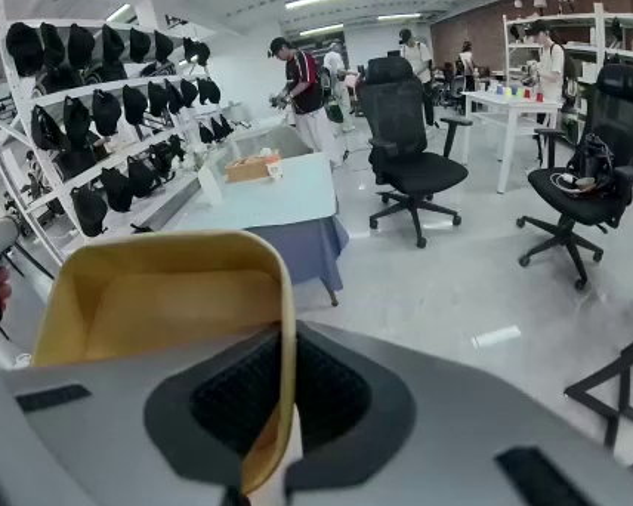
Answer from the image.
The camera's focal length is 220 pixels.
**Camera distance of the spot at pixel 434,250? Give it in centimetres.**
approx. 144.5 centimetres

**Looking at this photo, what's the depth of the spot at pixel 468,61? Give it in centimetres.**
approx. 295.0 centimetres

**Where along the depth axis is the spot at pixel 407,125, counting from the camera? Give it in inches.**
approx. 56.0 inches

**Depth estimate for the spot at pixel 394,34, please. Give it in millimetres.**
approx. 4076 millimetres

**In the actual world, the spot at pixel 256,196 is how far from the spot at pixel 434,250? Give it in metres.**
approx. 1.187 metres

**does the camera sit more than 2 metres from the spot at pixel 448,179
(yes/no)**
no

